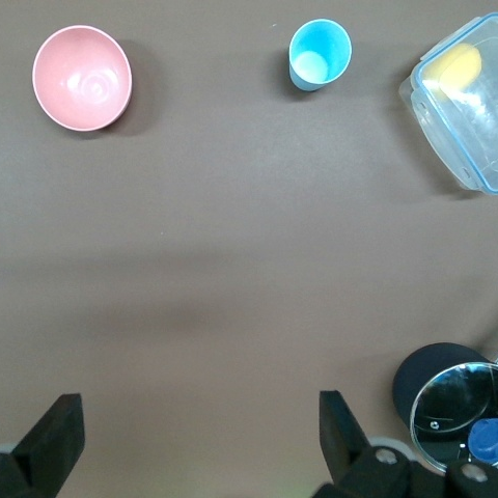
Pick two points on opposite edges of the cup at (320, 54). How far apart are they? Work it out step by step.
Real size ≈ 8.1 cm
Endpoints: (289, 54), (351, 54)
Apparent size = 351 - 289 = 62 px
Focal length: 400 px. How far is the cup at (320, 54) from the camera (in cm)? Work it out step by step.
Depth = focal length · real size / apparent size = 400 · 8.1 / 62 = 52.3 cm
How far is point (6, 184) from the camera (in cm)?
60.7
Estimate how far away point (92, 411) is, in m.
0.663
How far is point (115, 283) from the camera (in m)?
0.626
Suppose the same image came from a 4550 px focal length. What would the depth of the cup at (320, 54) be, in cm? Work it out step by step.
Depth = focal length · real size / apparent size = 4550 · 8.1 / 62 = 594.4 cm
